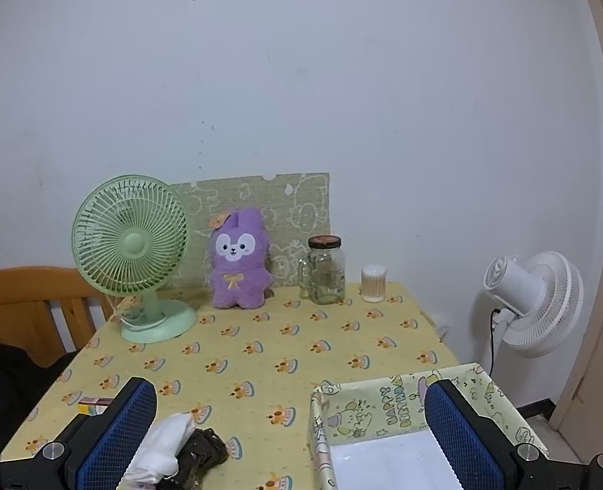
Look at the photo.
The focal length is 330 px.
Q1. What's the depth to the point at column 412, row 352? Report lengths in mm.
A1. roughly 505 millimetres

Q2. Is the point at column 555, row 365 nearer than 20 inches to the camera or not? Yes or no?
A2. no

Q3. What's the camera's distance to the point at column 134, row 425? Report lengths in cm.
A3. roughly 8 centimetres

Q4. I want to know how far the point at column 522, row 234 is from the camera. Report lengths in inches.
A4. roughly 32 inches

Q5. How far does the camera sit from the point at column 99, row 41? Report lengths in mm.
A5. roughly 607 millimetres

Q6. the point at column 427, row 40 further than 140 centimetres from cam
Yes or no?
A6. no

